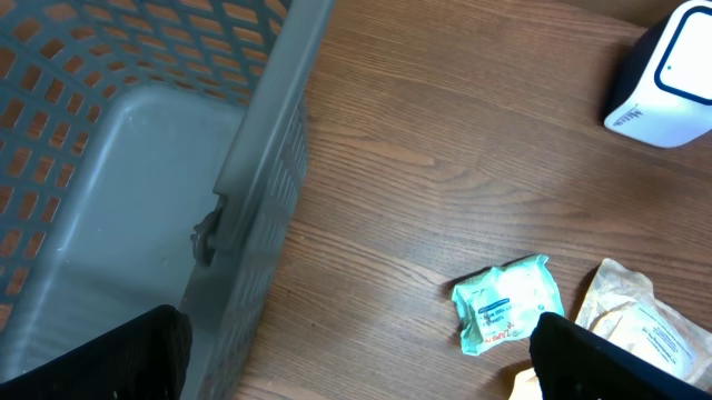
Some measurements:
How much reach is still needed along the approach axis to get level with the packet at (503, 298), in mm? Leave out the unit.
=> 215
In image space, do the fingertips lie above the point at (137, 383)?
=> yes
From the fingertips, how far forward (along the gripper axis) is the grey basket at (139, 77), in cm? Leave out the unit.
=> 33.0
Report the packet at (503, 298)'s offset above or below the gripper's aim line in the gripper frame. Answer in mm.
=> down 178
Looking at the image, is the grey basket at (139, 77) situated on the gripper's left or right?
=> left
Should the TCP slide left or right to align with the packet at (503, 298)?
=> right
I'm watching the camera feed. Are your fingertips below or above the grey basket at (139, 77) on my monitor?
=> below
